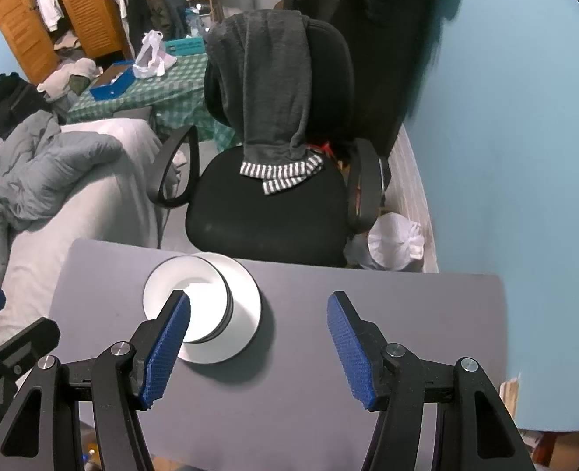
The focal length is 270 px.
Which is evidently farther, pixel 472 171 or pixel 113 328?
pixel 472 171

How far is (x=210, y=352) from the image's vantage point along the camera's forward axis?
1.105 ft

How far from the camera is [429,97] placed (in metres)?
0.74

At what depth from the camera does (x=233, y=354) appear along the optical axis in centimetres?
34.2

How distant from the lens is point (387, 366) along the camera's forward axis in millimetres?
77

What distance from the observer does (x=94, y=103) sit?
1170mm

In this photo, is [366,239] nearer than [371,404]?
No

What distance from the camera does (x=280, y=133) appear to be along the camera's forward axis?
77.7 cm

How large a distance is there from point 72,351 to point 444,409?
56.8cm

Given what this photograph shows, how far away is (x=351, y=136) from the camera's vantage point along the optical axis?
3.604ft

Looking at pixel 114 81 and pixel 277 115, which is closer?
pixel 277 115

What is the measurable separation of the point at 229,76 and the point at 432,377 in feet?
2.54

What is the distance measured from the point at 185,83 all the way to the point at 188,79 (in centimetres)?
4.8

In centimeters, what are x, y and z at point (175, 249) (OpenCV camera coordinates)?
(-53.1, 6.7, 118.2)

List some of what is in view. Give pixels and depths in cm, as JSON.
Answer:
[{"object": "bowl", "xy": [201, 292], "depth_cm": 31.5}]

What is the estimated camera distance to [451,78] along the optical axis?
1.901 feet

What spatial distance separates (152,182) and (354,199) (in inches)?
21.71

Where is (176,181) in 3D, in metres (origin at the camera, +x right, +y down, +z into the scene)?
(-0.595, -0.286, 1.315)
